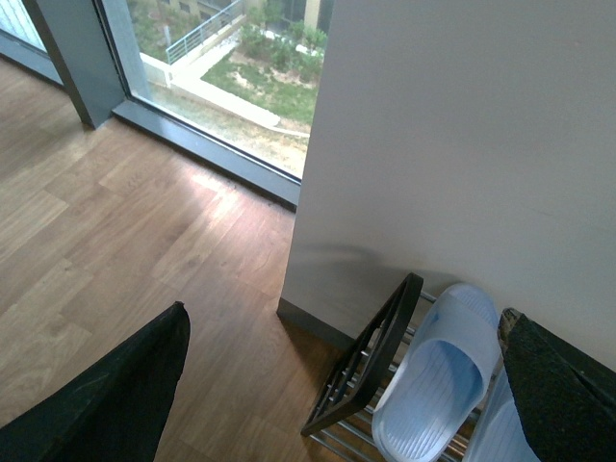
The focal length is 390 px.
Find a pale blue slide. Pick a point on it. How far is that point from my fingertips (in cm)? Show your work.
Where the fingertips would meet: at (341, 317), depth: about 10.2 cm
Pale blue slide: at (441, 379), depth: about 43.8 cm
Ahead = object depth - fingertip depth = 43.8 - 10.2 = 33.6 cm
Right of the fingertips: about 14.5 cm
Down from the fingertips: about 14.3 cm
Distance = sqrt(ahead^2 + right^2 + down^2) = sqrt(33.6^2 + 14.5^2 + 14.3^2) = 39.3 cm
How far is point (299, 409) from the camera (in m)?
0.870
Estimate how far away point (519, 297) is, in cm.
49.3
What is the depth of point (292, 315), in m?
0.923
